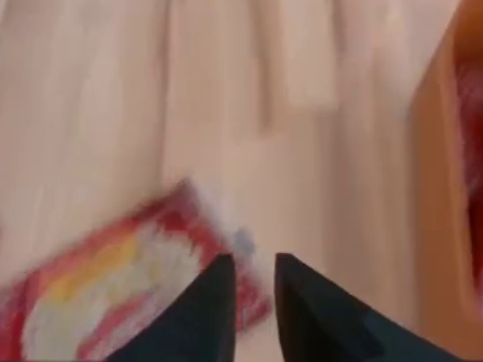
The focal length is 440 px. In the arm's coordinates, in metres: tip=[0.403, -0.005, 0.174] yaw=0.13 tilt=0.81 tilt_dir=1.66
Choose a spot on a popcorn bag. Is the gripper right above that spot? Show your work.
Popcorn bag: pixel (69, 314)
Spot straight below the gripper: (223, 350)
Offset right in the picture: about -0.096 m
Offset up in the picture: about 0.020 m
Picture right, in the arm's axes = (cos(yaw), sin(yaw)) = (cos(0.13), sin(0.13)) = (0.992, 0.130)
Picture up, in the arm's axes = (-sin(yaw), cos(yaw)) = (-0.130, 0.992)
Move = offset right * picture right + offset up * picture up = -0.096 * (0.992, 0.130) + 0.020 * (-0.130, 0.992) = (-0.098, 0.007) m
New position = tip + move = (0.403, -0.005) + (-0.098, 0.007) = (0.305, 0.002) m
Length of the move = sqrt((-0.098)^2 + 0.007^2) = 0.098 m
Lined up (within 0.02 m)? 0.098 >= 0.02, so no
